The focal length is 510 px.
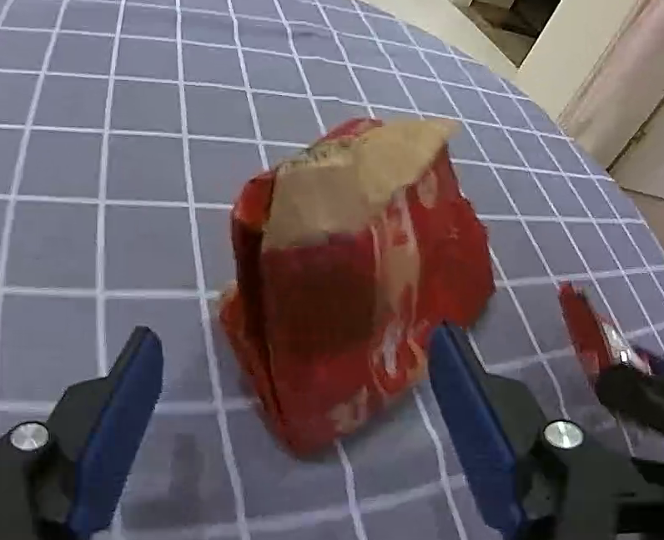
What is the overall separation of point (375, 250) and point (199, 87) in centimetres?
15.0

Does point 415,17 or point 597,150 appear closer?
point 597,150

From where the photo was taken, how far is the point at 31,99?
0.182m

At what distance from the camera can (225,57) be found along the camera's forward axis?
0.245 metres

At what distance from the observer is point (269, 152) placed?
0.214 m

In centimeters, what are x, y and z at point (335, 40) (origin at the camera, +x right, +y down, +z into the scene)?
(0.4, -14.1, 29.5)

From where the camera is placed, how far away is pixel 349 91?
0.870 feet

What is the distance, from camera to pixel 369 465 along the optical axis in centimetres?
15.1

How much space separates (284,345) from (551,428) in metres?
0.066

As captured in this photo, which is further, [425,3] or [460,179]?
[425,3]

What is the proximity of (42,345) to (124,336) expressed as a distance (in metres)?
0.026

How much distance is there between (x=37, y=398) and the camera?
0.408 feet

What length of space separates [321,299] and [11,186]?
0.124 m

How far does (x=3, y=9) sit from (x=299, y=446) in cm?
26.0

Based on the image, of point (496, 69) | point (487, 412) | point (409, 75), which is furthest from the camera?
point (496, 69)

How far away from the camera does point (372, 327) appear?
0.130 meters

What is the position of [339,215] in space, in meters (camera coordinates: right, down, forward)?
(0.002, -0.012, 0.115)

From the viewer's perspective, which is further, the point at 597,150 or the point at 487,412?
the point at 597,150

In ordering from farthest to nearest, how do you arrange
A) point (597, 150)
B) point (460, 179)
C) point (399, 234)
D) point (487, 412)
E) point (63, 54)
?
1. point (597, 150)
2. point (460, 179)
3. point (63, 54)
4. point (399, 234)
5. point (487, 412)

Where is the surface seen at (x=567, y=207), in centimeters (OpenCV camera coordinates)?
(13.9, -3.3, 27.7)

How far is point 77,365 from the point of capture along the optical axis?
5.31 inches

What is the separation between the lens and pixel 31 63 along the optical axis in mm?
193

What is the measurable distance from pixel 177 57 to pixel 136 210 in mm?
104
